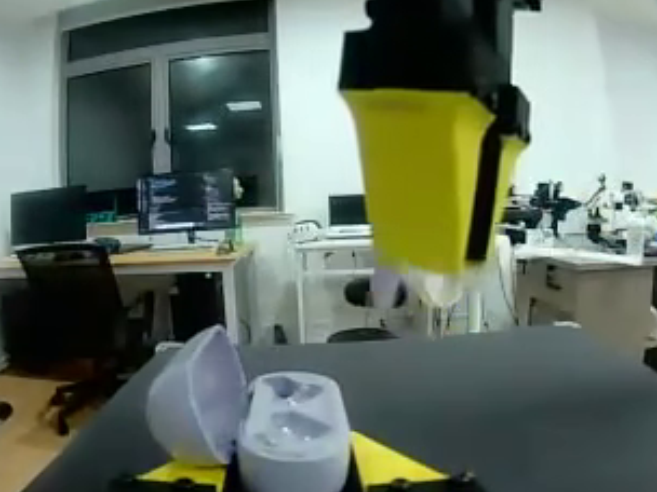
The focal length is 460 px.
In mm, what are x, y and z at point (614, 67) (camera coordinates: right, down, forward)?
(2017, -1252, 2543)

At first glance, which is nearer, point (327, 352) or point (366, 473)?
point (366, 473)

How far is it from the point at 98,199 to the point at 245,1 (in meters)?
1.757

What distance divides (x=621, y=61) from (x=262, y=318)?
304.2cm

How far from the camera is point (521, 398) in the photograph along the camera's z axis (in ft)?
1.479

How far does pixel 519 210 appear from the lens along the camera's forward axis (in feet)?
5.795

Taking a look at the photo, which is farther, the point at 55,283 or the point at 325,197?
the point at 325,197

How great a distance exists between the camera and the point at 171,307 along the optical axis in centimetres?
224.1

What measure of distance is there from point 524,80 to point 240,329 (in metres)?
2.290

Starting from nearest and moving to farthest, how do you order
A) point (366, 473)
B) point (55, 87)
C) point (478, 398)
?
point (366, 473) → point (478, 398) → point (55, 87)

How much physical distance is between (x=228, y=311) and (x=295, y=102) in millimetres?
1418

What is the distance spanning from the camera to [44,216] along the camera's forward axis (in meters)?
2.386

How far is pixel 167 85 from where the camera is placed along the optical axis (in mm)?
2890

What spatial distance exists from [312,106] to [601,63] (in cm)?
204.4

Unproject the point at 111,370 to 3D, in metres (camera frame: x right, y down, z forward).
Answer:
(-1.097, 0.628, 2.061)

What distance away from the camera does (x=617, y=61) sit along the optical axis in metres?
2.537

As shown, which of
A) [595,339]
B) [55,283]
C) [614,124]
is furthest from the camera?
[614,124]

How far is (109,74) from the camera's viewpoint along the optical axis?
2.884 meters

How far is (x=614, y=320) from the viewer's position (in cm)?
137.9

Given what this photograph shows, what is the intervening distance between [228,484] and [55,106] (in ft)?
11.694

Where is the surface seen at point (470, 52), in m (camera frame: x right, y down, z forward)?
(0.025, -0.034, 0.073)

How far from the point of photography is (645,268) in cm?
135.9

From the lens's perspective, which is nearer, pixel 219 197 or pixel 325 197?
pixel 219 197
